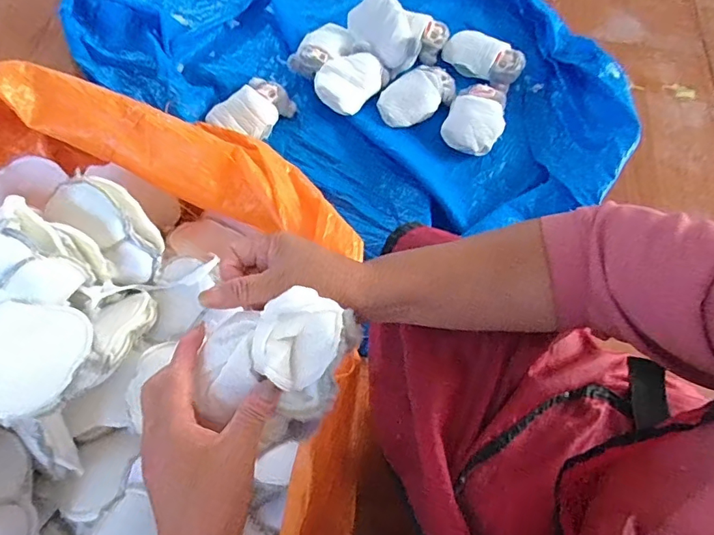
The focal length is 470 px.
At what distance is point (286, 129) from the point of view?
99.6 centimetres

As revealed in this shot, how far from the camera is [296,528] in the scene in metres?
0.526

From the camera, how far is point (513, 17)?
3.767 ft

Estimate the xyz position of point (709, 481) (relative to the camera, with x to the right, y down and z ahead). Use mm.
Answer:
(179, 109, 241)

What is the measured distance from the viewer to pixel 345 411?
59.6 cm

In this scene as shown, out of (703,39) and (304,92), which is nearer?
(304,92)

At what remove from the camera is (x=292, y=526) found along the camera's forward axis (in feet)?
1.726

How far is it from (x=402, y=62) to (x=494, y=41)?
0.224m

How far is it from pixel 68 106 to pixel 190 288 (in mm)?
306

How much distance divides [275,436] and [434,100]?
830mm

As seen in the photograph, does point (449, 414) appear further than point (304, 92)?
No

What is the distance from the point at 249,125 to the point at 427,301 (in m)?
0.720

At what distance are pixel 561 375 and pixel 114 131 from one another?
25.77 inches

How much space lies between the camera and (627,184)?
1005mm

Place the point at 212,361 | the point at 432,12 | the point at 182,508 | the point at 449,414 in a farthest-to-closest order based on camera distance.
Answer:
the point at 432,12 → the point at 449,414 → the point at 212,361 → the point at 182,508

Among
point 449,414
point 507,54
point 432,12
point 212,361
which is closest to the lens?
point 212,361

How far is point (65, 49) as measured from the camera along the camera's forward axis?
3.346 ft

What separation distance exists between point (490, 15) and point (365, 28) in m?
0.362

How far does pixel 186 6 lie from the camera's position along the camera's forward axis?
1.146 meters

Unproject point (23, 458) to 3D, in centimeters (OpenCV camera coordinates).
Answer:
(-40.1, 23.0, 55.9)

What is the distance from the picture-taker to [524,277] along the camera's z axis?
0.368 metres

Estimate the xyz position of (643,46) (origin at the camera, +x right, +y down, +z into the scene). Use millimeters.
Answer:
(707, -545, 1164)

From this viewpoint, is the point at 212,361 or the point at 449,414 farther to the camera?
the point at 449,414
